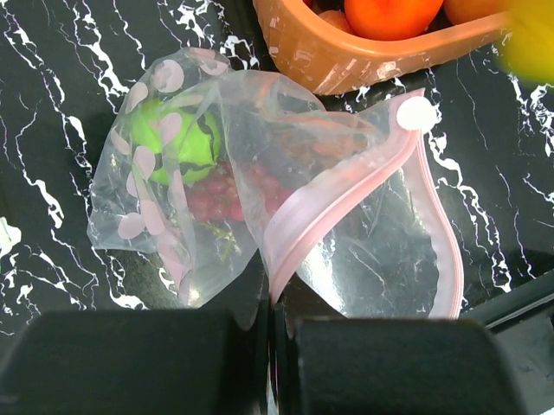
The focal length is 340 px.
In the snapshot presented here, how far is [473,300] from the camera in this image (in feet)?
1.318

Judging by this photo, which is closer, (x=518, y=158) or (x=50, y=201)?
(x=50, y=201)

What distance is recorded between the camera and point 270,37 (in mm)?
297

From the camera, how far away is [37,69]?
0.336 m

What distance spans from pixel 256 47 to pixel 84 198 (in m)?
0.240

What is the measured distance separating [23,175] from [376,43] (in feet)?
1.155

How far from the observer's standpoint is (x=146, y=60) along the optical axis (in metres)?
0.347

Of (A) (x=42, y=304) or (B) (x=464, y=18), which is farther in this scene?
(A) (x=42, y=304)

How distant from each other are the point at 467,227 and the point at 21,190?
0.491 meters

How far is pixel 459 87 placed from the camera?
38.7cm

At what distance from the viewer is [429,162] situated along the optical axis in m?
0.387

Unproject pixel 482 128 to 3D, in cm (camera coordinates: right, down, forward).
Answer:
(24.0, -9.7, 39.3)

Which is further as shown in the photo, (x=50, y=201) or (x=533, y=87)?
(x=533, y=87)

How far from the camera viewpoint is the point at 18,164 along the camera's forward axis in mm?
338

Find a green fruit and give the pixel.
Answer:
(177, 143)

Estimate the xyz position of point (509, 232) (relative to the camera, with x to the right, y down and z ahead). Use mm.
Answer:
(279, 26, 403)

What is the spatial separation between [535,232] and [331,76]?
1.084 ft

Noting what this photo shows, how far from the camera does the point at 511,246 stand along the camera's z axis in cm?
40.4
